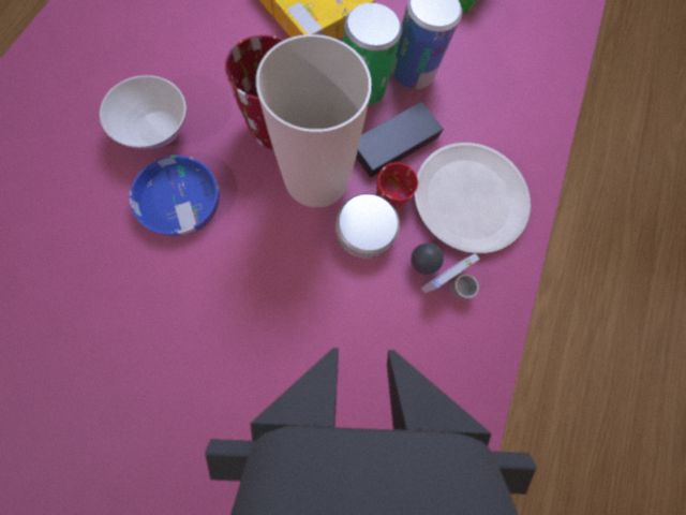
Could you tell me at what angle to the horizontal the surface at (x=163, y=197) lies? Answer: 0 deg
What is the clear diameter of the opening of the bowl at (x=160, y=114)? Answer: 10.5 cm
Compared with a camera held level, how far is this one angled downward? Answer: 76 deg
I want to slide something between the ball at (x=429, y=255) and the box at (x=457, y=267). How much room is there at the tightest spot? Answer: 0.7 cm
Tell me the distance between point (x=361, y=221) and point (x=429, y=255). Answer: 9.8 cm
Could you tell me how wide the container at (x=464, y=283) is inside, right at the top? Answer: 2.8 cm
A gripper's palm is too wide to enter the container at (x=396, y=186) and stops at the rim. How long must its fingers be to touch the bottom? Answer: 3.1 cm
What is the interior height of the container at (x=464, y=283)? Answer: 2.1 cm
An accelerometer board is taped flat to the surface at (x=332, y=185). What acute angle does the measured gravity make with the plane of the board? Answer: 2 deg
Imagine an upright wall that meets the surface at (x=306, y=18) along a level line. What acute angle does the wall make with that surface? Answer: 90 deg
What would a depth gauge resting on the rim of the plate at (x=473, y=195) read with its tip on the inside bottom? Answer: 1.1 cm
